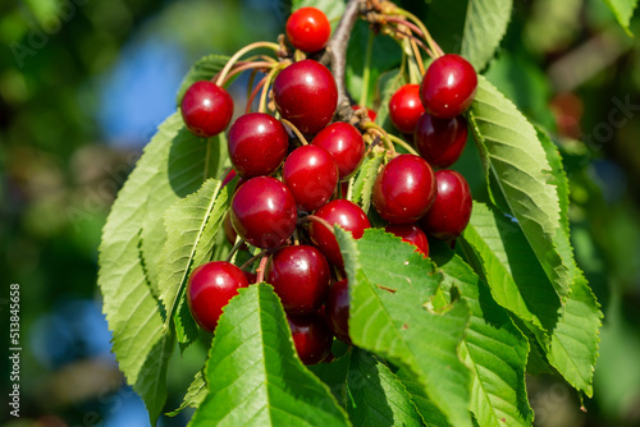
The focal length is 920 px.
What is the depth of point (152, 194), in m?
0.308
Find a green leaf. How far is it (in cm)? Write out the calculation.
Location: (519, 177)
Edges: (480, 77), (565, 294)
Size in the image = sqrt((565 - 480)^2 + (294 - 77)^2) = 233 px
True size: about 7.0 cm
Distance = focal length * true size / size in the image = 920 * 7.0 / 233 = 27.6 cm
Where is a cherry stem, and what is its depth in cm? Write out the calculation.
Location: (242, 53)
Edges: (215, 81), (273, 42)
Size in the image = sqrt((273 - 215)^2 + (81 - 42)^2) = 70 px
True size: about 2.2 cm
Distance = focal length * true size / size in the image = 920 * 2.2 / 70 = 28.9 cm
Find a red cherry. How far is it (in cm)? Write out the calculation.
Location: (264, 212)
Edges: (256, 178), (272, 248)
Size in the image = sqrt((272 - 256)^2 + (248 - 178)^2) = 72 px
True size: about 1.9 cm
Distance = focal length * true size / size in the image = 920 * 1.9 / 72 = 24.3 cm
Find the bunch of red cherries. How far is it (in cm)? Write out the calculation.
Location: (315, 184)
Edges: (202, 327), (440, 56)
Size in the image = sqrt((440 - 202)^2 + (327 - 56)^2) = 361 px
True size: about 10.0 cm
Distance = focal length * true size / size in the image = 920 * 10.0 / 361 = 25.5 cm
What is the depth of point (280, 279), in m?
0.235
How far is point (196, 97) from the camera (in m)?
0.284
